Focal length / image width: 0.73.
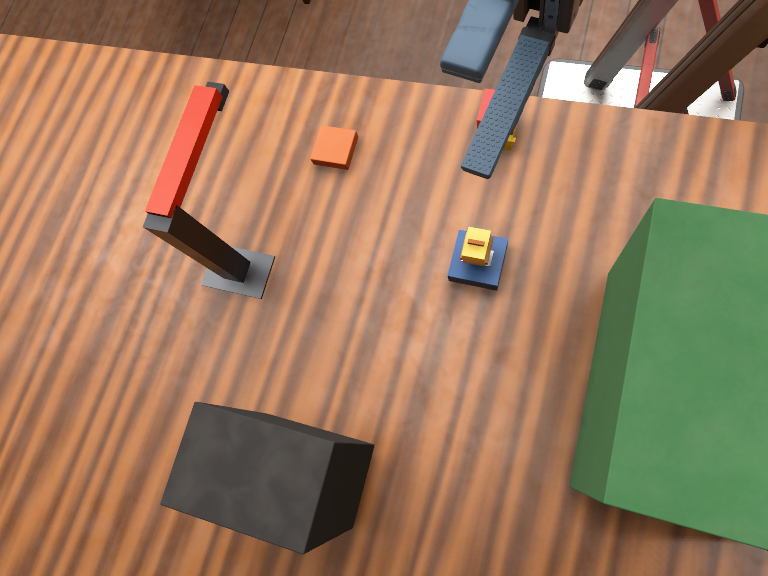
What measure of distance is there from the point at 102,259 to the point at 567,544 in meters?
0.934

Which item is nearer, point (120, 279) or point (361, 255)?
point (361, 255)

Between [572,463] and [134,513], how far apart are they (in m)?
0.698

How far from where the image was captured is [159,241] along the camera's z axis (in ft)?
3.476

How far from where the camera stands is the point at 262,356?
959 mm

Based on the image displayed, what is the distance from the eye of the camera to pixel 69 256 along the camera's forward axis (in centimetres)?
108.9

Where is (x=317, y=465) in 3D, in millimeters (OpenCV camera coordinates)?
(-73, 195, 623)

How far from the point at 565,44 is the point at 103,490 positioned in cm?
201.3

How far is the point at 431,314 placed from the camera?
3.029 ft

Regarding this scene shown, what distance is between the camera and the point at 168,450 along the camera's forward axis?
0.944m

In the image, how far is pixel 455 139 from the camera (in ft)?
3.287

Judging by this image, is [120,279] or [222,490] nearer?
[222,490]

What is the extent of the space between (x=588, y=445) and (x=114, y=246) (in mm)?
893

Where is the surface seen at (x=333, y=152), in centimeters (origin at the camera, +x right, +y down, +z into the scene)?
(-9.0, -24.3, 101.6)

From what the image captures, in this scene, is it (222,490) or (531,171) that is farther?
(531,171)

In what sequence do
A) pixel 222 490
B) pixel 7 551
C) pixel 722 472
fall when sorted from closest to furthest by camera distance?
pixel 722 472, pixel 222 490, pixel 7 551

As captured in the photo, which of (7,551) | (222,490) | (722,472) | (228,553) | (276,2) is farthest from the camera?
(276,2)

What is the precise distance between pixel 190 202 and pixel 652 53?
49.19 inches

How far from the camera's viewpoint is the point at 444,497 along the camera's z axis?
0.843 meters

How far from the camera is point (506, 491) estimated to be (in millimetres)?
830

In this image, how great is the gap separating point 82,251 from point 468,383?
769 millimetres

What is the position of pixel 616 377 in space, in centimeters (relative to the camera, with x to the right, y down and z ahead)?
(25.6, 9.9, 62.5)

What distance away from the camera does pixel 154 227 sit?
77.2 centimetres
